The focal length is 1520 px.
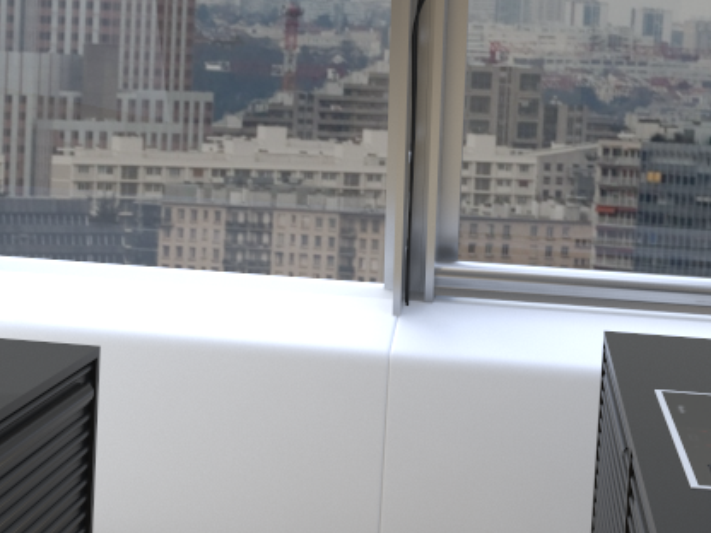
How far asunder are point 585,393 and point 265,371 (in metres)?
0.86

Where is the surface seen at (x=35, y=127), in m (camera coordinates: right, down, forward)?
(-0.97, -0.42, 4.56)

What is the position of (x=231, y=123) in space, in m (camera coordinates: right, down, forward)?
(-0.37, -0.42, 4.47)

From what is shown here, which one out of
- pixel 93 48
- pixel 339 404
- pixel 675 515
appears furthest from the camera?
pixel 93 48

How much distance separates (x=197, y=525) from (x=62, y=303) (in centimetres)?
74

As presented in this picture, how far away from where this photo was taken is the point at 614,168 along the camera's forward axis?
4.37 meters

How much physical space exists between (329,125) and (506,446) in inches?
42.0

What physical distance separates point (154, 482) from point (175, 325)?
44cm

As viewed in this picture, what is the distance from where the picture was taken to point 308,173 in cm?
450

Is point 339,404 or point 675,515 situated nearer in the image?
point 675,515

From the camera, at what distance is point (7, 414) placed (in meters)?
2.34

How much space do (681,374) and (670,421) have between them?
0.41 metres

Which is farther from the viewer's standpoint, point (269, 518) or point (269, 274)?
point (269, 274)

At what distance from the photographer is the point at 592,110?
14.1 ft

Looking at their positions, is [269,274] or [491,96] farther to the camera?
[269,274]

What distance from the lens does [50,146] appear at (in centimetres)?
458

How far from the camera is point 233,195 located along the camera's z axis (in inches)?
180

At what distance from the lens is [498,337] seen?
13.8ft

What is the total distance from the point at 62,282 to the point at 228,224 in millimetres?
527

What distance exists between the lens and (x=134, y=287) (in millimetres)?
4440

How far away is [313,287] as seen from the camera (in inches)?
179

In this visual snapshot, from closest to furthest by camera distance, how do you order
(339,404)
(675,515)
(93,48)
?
1. (675,515)
2. (339,404)
3. (93,48)

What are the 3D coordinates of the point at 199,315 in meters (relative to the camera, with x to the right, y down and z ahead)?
(-0.44, 0.14, 4.29)
